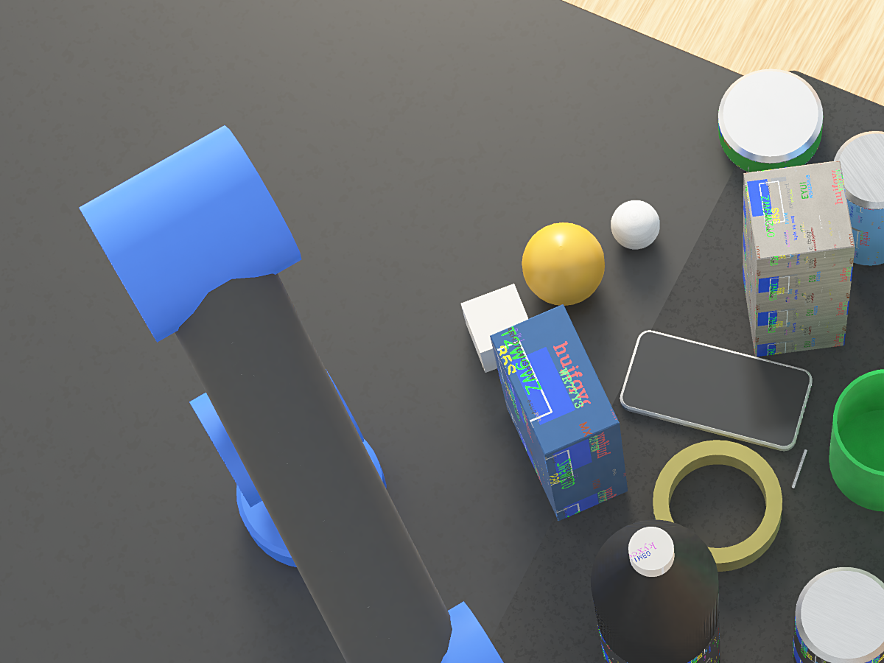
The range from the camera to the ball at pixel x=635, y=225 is 7.0ft.
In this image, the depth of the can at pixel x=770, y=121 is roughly 7.1ft.
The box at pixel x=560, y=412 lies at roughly 6.4ft from the camera.
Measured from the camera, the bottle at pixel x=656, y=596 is 5.8ft away.
